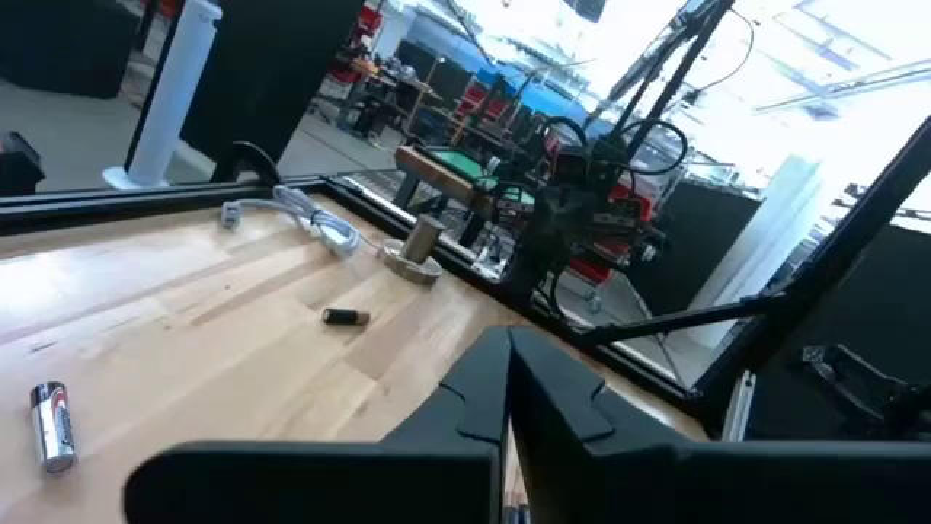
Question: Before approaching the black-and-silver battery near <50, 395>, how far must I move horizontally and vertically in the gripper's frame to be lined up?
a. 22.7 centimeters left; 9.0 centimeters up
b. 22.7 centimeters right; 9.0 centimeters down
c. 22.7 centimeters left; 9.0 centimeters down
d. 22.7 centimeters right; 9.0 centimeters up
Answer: c.

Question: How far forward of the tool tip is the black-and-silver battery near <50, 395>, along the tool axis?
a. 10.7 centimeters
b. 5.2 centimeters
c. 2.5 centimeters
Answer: a.

